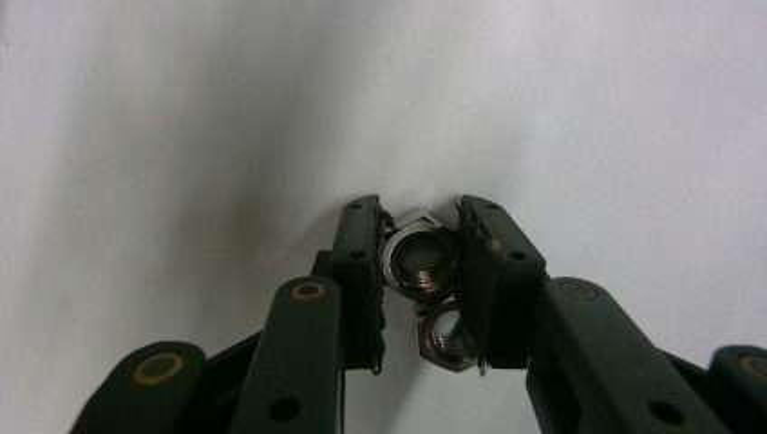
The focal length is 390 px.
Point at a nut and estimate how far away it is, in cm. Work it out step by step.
Pixel: (445, 342)
Opposite edges: (429, 307), (457, 370)
Span in the image = √((457 - 429)² + (370 - 307)²) = 69 px
True span ≈ 1.6 cm
Depth = focal length · true span / span in the image = 390 · 1.6 / 69 = 9.0 cm
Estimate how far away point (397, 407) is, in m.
0.12
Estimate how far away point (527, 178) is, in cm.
10.6
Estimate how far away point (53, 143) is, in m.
0.10
